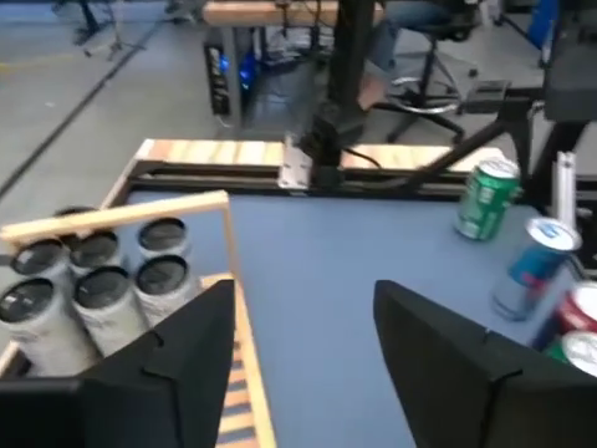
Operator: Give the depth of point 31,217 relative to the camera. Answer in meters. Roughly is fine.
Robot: Approximately 1.98 meters
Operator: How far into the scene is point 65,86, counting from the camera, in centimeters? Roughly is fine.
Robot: Approximately 322 centimeters
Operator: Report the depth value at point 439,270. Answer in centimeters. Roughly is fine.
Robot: Approximately 61 centimeters
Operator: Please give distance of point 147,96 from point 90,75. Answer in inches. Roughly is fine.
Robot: Approximately 30 inches
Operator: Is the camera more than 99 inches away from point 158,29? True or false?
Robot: True
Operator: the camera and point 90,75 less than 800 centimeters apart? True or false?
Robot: True
